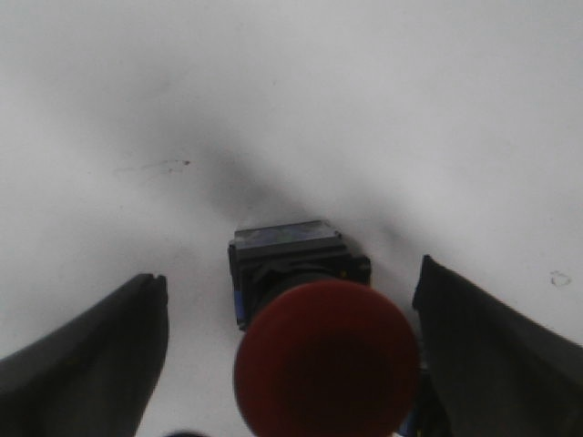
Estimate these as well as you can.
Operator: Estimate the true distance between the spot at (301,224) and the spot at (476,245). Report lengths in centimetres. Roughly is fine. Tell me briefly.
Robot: 7 centimeters or so.
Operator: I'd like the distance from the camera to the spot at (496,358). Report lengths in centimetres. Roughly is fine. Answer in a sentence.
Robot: It's 8 centimeters away.
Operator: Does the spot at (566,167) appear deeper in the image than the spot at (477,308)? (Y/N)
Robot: Y
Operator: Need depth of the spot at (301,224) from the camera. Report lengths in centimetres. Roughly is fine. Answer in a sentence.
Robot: The depth is 16 centimeters.
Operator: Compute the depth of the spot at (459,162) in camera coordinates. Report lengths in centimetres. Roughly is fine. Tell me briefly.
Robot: 17 centimeters from the camera.
